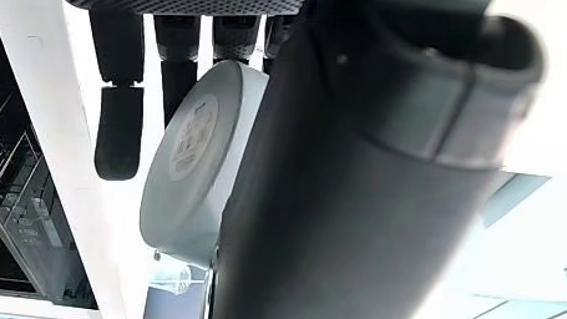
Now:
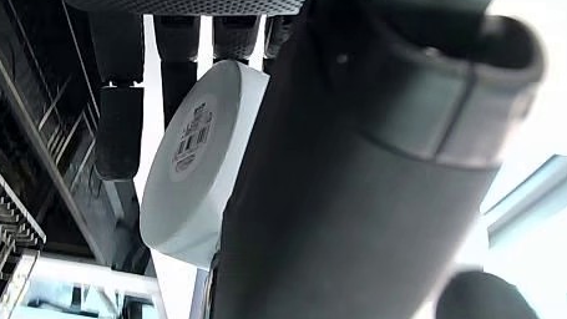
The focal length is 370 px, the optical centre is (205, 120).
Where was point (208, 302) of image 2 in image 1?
on the gripper
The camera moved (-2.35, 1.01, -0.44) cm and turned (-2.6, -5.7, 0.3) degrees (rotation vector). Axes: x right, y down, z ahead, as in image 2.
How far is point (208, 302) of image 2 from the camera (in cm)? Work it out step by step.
Same point in image 1: it moves with the camera, so can't triangulate
Estimated depth ≈ 7.1 cm
